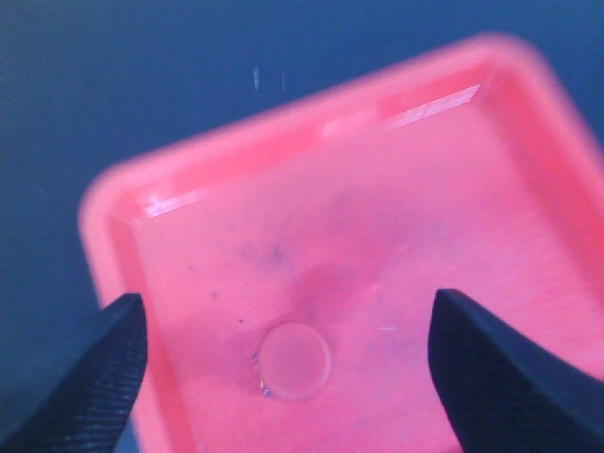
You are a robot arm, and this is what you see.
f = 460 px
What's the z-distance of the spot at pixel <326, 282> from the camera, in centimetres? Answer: roughly 31.7 cm
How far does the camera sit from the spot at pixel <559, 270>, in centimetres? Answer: roughly 32.0 cm
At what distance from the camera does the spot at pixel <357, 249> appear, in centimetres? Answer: roughly 32.4 cm
